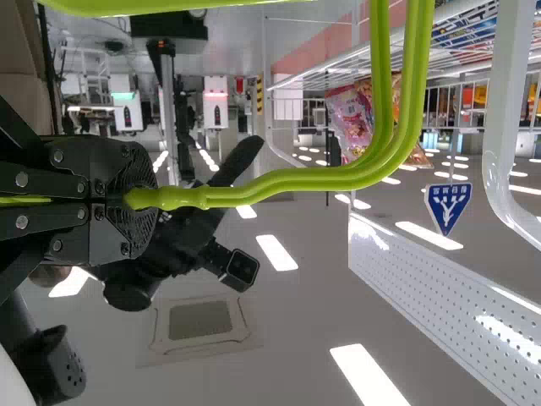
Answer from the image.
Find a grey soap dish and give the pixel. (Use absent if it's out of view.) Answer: absent
